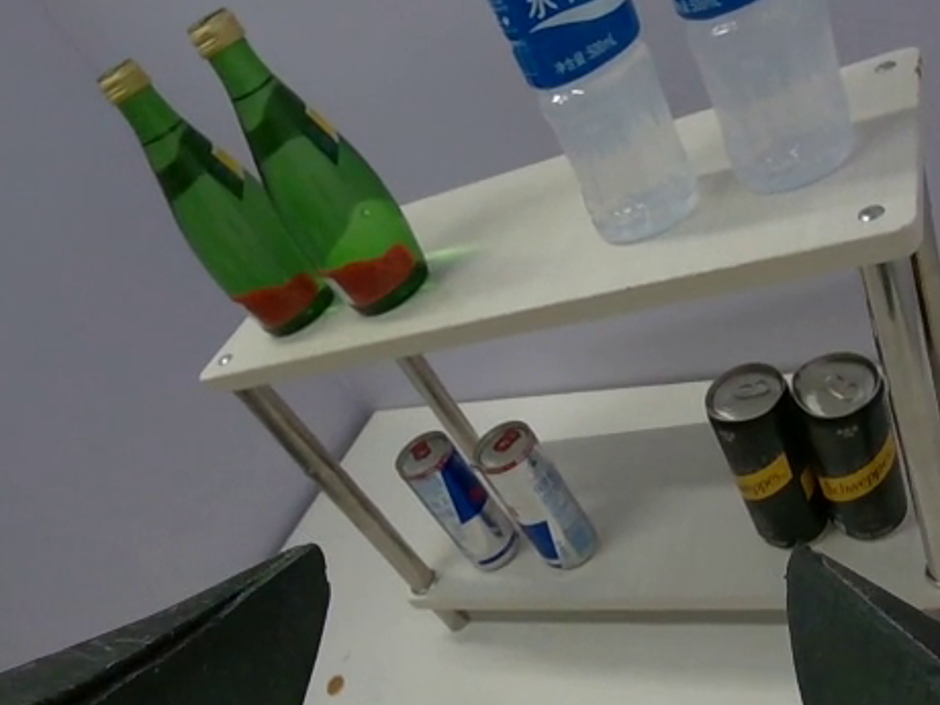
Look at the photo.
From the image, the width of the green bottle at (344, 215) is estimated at 5.3cm.
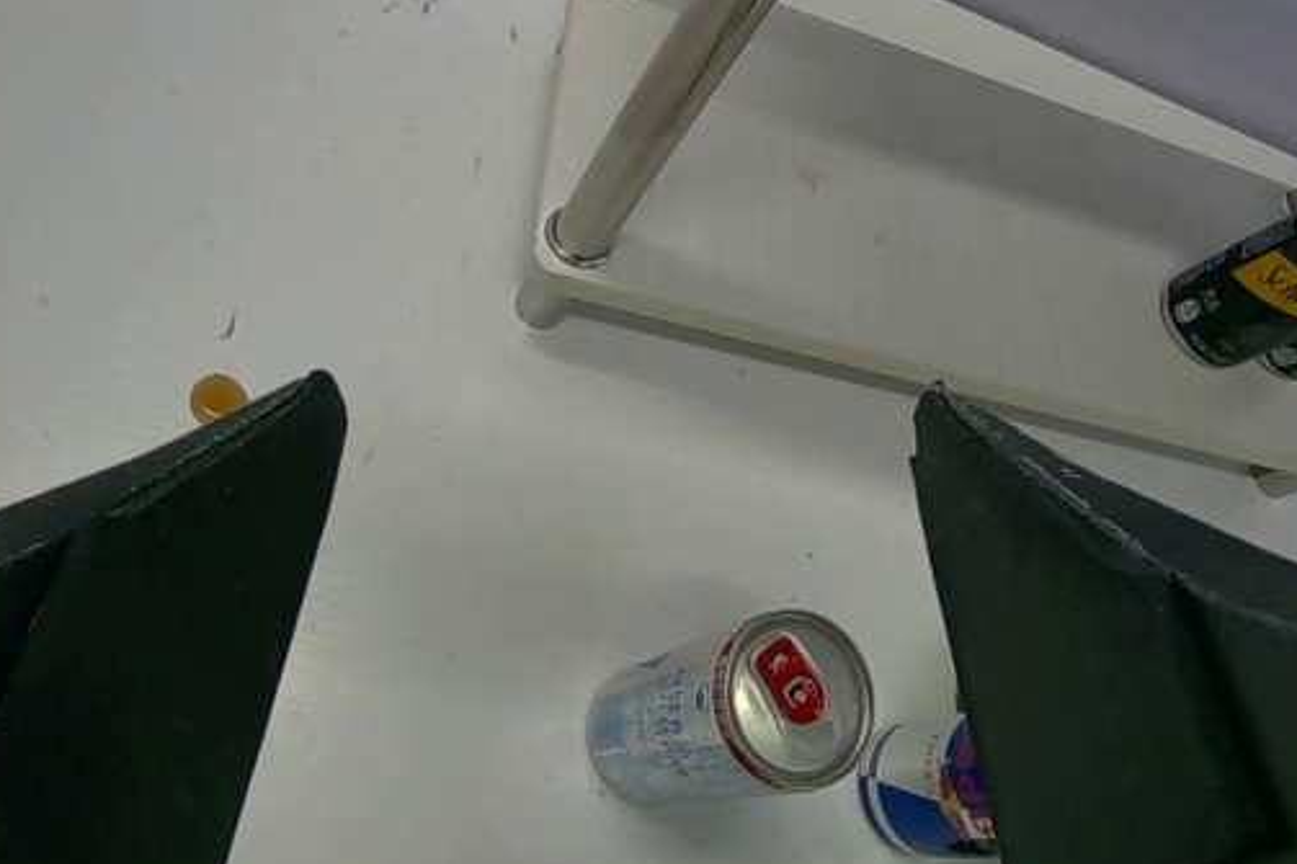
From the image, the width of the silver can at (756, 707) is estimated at 4.8cm.
